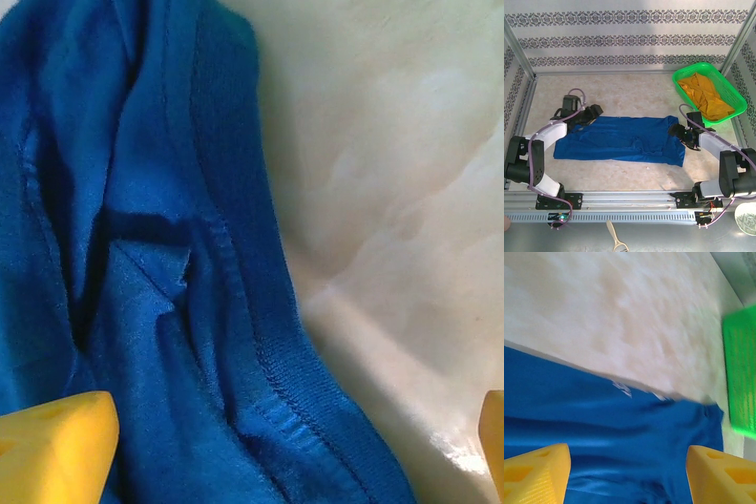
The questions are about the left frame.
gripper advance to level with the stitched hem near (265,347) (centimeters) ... 1.9
